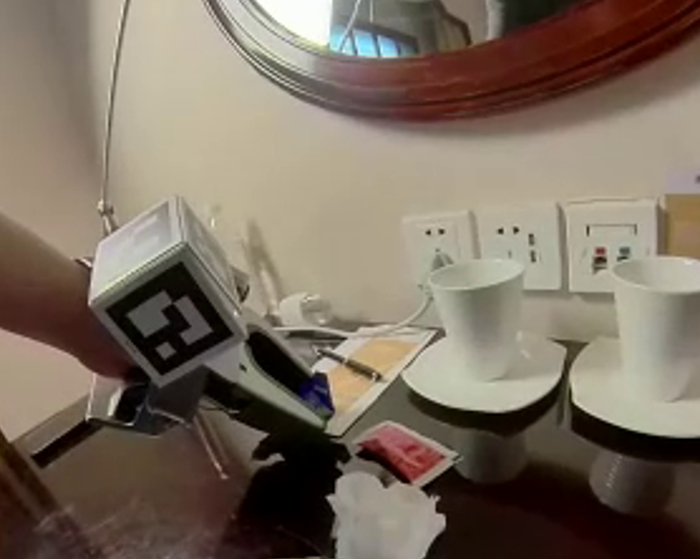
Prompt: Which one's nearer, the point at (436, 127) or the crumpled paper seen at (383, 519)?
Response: the crumpled paper seen at (383, 519)

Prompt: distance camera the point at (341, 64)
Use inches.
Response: 17.6 in

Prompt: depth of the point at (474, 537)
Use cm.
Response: 18.5 cm

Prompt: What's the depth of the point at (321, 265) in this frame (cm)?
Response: 60.3 cm

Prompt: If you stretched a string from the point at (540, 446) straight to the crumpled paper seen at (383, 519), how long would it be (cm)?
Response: 13.3 cm

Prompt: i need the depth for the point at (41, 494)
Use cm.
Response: 29.7 cm

